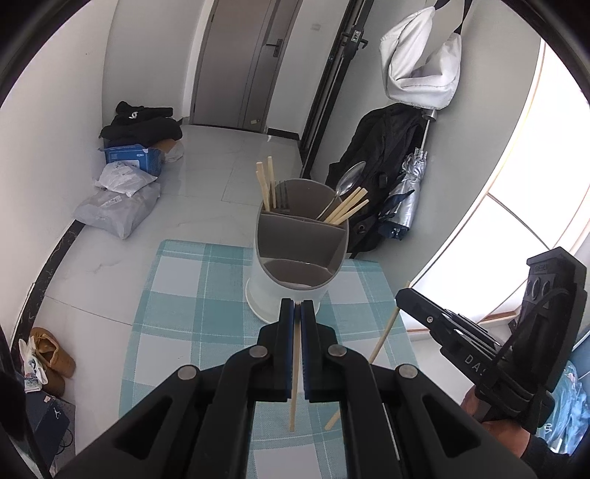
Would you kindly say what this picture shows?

A black gripper reaches over a checked cloth where a utensil holder stands with chopsticks and other utensils in it, in a room with a tiled floor.

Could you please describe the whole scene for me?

A utensil holder containing chopsticks and a spoon stands on a checked cloth, with black gripper parts in the foreground and a hand at the right edge. Behind it is a light tiled floor leading to a grey door, with bags and a blue box by the left wall. On the right, a white bag, a black backpack and a folded silver umbrella hang near the wall.

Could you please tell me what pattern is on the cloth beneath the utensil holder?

A checked pattern

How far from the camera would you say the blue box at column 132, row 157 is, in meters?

0.920

